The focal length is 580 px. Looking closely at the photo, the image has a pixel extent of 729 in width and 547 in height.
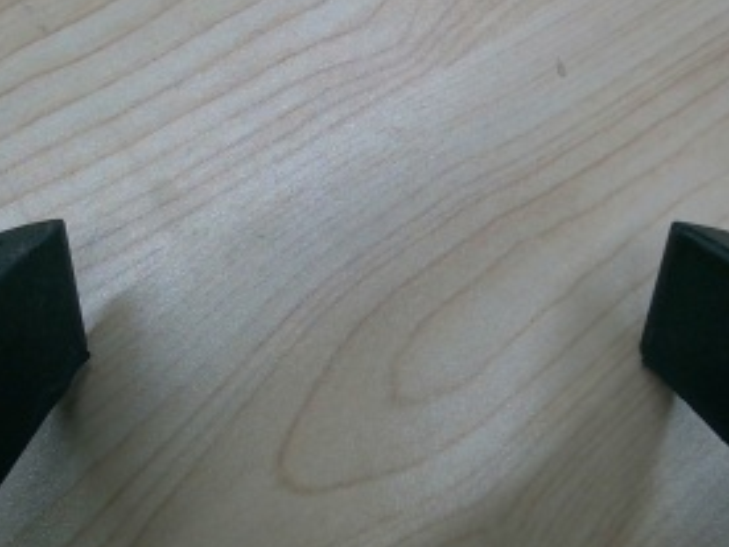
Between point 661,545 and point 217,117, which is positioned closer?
point 661,545

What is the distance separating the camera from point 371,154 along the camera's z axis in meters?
0.11

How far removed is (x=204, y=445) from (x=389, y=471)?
1.16 inches

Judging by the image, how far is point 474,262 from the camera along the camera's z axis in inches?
4.11

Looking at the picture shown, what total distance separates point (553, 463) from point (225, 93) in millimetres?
90

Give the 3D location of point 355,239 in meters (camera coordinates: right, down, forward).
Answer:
(-0.002, -0.006, 0.104)

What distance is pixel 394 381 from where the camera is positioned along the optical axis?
9.6 cm

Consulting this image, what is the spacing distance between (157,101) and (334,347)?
0.06m

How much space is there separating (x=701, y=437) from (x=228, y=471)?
3.01 inches

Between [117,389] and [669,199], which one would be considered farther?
[669,199]

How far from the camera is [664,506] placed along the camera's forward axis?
9.2 cm

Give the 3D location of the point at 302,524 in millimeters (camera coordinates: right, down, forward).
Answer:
(-10, 38, 87)

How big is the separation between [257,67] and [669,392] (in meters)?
0.10

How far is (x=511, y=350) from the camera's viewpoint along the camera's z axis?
9.9 centimetres

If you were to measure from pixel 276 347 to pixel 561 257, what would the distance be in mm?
54

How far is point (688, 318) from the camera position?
8.0 centimetres

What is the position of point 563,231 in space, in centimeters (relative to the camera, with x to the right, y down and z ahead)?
(3.7, -0.8, 10.8)

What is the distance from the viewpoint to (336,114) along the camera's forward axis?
11.3 centimetres

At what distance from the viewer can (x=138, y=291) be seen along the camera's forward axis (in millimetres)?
98

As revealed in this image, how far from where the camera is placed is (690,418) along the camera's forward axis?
97 millimetres

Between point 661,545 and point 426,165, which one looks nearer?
point 661,545
